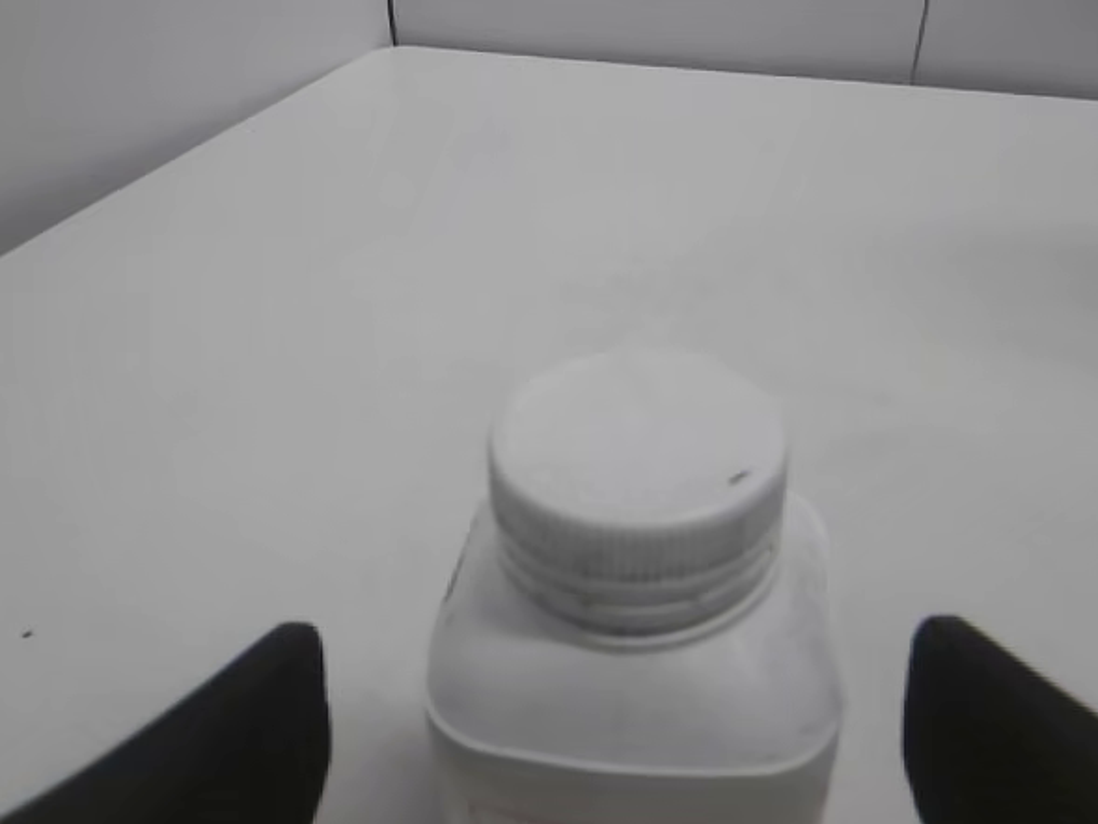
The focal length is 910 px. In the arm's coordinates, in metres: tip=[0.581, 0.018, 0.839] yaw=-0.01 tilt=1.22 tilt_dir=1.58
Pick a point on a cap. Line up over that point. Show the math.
Cap: at (634, 481)
Where the gripper would land: (617, 687)
Error right in the image ≈ 0.003 m
Error up in the image ≈ 0.012 m
Image right, in the arm's axes = (cos(yaw), sin(yaw)) = (cos(-0.01), sin(-0.01)) = (1.000, -0.010)
Image up, in the arm's axes = (-sin(yaw), cos(yaw)) = (0.010, 1.000)
Move = error right × image right + error up × image up = 0.003 × (1.000, -0.010) + 0.012 × (0.010, 1.000) = (0.003, 0.012) m
New position = tip + move = (0.581, 0.018) + (0.003, 0.012) = (0.584, 0.030) m
Length of the move = √(0.003² + 0.012²) = 0.012 m
Lined up before the move (within 0.02 m)? 0.012 < 0.02, so yes
